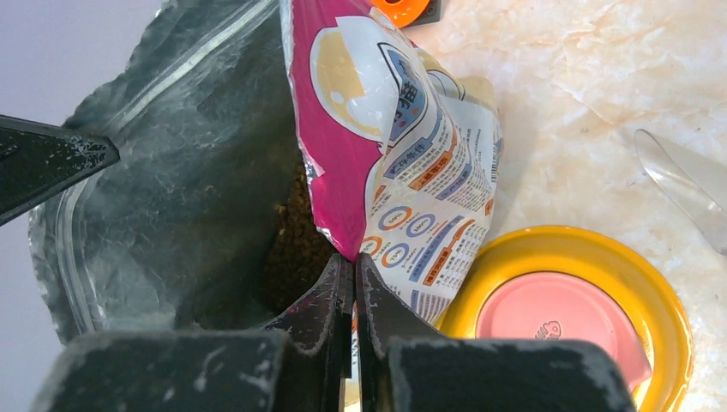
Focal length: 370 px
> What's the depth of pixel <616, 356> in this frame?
32.2 cm
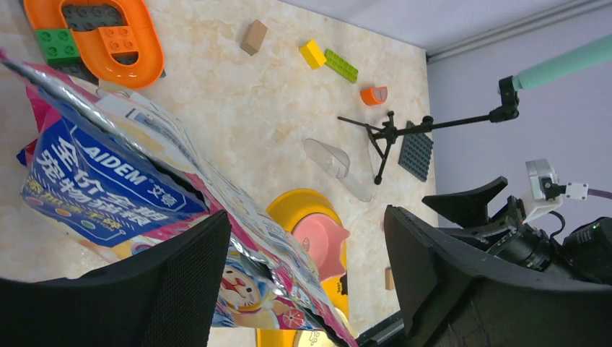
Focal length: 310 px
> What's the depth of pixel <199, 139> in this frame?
48.2 cm
